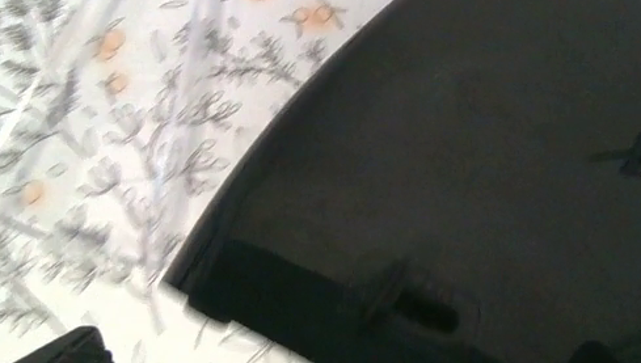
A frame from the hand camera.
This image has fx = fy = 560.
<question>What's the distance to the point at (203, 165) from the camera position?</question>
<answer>8.7 inches</answer>
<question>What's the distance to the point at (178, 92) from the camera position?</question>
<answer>9.1 inches</answer>
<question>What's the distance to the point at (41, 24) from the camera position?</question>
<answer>9.9 inches</answer>
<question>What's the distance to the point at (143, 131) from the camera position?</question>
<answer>9.1 inches</answer>
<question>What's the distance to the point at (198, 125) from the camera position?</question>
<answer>8.9 inches</answer>
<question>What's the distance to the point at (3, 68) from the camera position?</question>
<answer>9.9 inches</answer>
